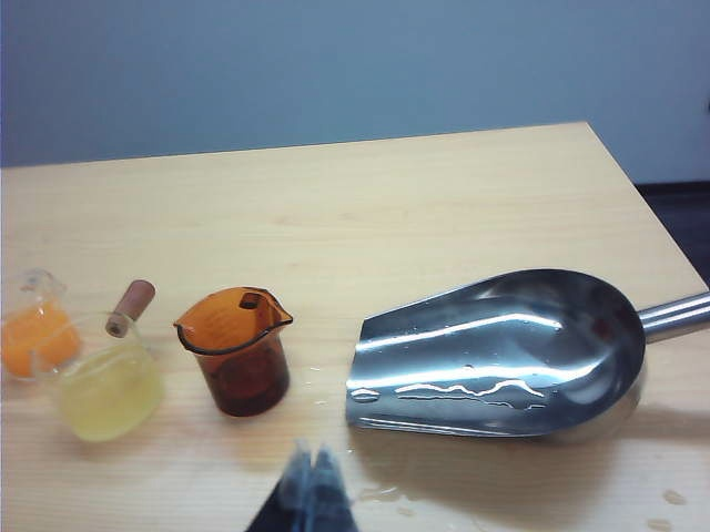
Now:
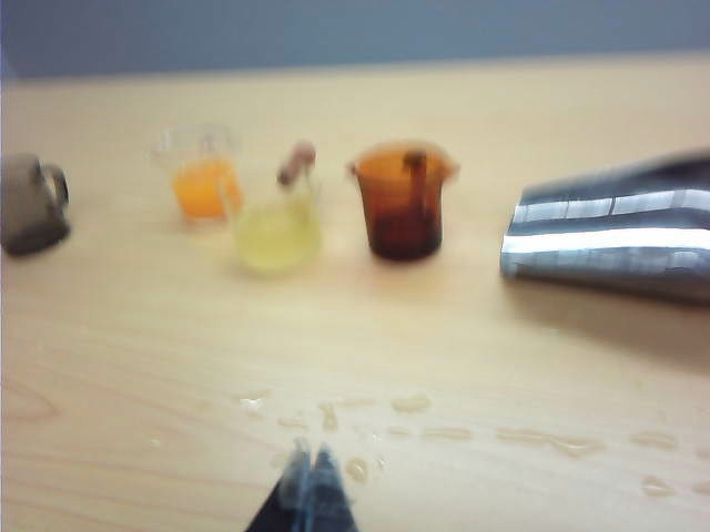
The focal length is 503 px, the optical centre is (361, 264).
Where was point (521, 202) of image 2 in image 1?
[362, 337]
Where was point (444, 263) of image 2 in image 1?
[293, 406]
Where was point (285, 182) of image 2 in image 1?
[115, 332]
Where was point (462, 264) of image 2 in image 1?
[309, 410]
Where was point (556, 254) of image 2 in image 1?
[395, 396]
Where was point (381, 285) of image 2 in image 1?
[224, 448]
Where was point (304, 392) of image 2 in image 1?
out of view
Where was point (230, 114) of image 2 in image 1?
[74, 219]
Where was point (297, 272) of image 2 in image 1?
[134, 439]
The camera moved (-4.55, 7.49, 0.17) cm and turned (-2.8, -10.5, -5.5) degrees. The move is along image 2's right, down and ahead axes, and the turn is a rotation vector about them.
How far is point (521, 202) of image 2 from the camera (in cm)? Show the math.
Match in image 1: (362, 337)
Lens distortion: small
With the camera's turn undone = (362, 337) rotated by (2.8, 10.5, 5.5) degrees = (449, 317)
Parallax in y = 317 - 202 = 115 px
Pixels from centre = 317 - 264 = 53 px
Depth = (focal length * move down - pixels from centre * move ahead) / parallax = (503 * 7.49 - 53 * 0.17) / 115 = (3767.47 - 9.01) / 115 = 3758.46 / 115 = 32.7 cm
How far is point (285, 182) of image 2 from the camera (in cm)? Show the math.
Match in image 1: (115, 332)
Lens distortion: small
With the camera's turn undone = (115, 332) rotated by (2.8, 10.5, 5.5) degrees = (218, 285)
Parallax in y = 285 - 182 = 103 px
Pixels from centre = 285 - 264 = 21 px
Depth = (focal length * move down - pixels from centre * move ahead) / parallax = (503 * 7.49 - 21 * 0.17) / 103 = (3767.47 - 3.57) / 103 = 3763.9 / 103 = 36.5 cm
